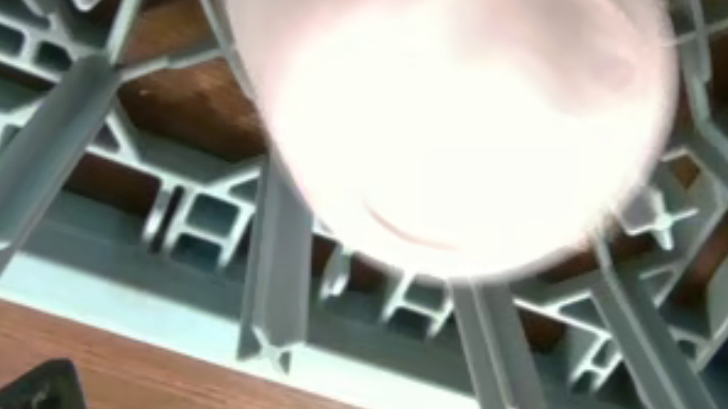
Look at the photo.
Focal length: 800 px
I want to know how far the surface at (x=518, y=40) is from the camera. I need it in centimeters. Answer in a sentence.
Seen from the camera, the surface at (x=518, y=40) lies at a depth of 9.9 cm.
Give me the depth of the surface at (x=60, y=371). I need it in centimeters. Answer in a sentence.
The distance between the lens and the surface at (x=60, y=371) is 9.6 cm.
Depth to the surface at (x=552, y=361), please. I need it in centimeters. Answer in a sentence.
The surface at (x=552, y=361) has a depth from the camera of 26.6 cm.
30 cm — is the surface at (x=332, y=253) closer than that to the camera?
yes
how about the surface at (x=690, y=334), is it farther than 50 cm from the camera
no
